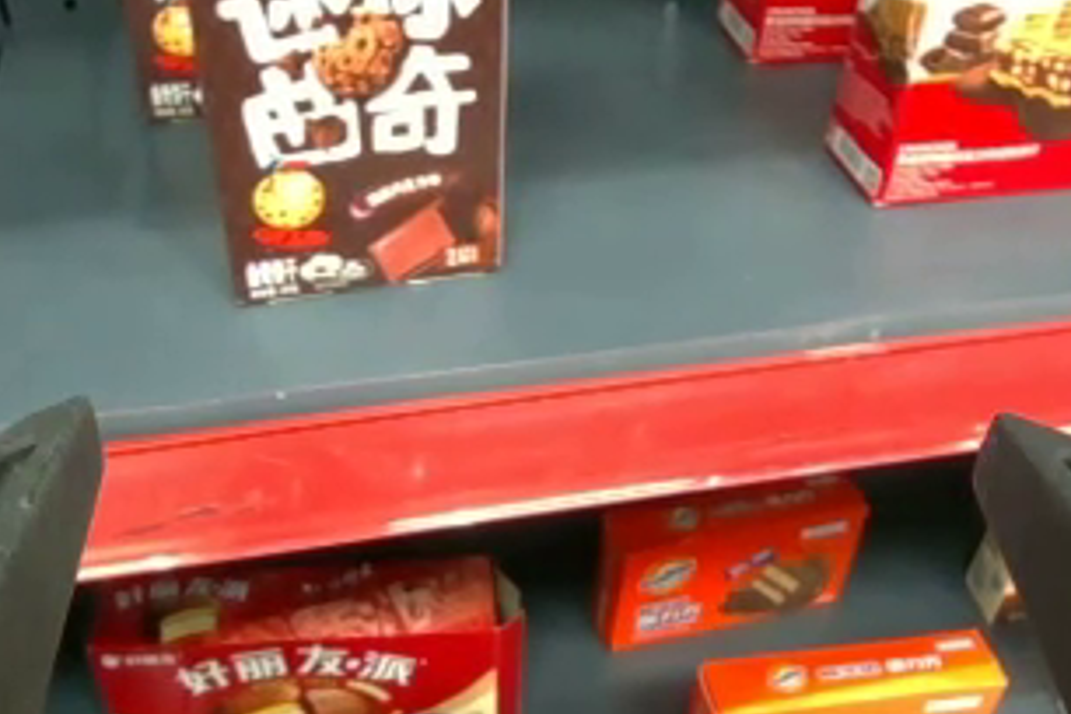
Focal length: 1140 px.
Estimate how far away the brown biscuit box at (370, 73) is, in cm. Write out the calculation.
Real span ≈ 9.1 cm
Edge pixels: (201, 73), (502, 73)
Span in pixels = 502 - 201 = 301 px
Distance = focal length · real span / span in pixels = 1140 · 9.1 / 301 = 34.5 cm
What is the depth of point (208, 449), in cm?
34.0
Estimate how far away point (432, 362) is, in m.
0.356
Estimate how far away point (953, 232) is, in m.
0.411
